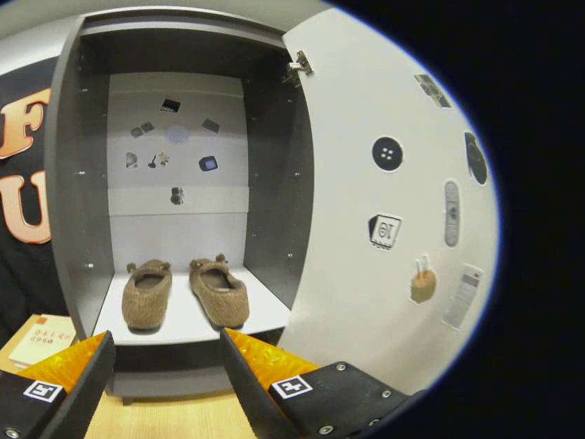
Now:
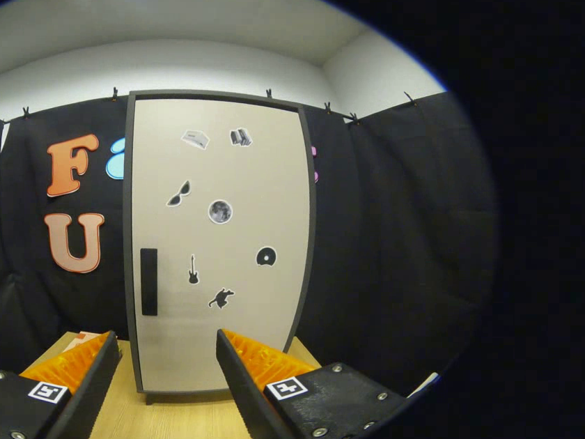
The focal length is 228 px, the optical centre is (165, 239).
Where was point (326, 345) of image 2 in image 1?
hidden
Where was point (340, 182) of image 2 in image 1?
hidden
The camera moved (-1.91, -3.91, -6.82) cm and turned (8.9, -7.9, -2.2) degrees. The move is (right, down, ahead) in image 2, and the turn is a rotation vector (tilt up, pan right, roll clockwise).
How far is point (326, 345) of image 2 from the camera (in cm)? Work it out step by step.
Same point in image 1: hidden, so can't triangulate
Depth by eye ≈ 70.3 cm
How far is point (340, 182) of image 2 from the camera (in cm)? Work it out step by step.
Same point in image 1: hidden, so can't triangulate
Depth by eye ≈ 60.9 cm
